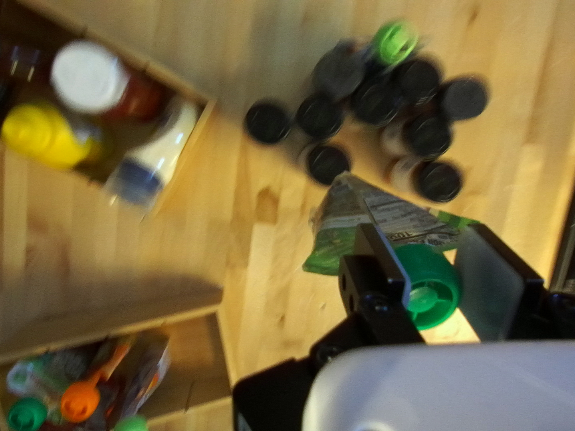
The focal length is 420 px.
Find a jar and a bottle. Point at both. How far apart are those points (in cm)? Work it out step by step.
Jar: pixel (100, 87), depth ~ 34.1 cm
Bottle: pixel (44, 133), depth ~ 36.1 cm
Difference in the image plane ~ 6.5 cm
Depth difference = 36.1 - 34.1 = 2.0 cm
Straight-line distance = sqrt(difference in the image plane**2 + depth difference**2) = sqrt(6.5**2 + 2.0**2) = 6.8 cm
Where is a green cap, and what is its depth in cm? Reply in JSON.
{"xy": [26, 413], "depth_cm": 38.7}
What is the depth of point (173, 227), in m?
0.52
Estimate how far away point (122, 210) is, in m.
0.52
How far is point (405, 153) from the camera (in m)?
0.44
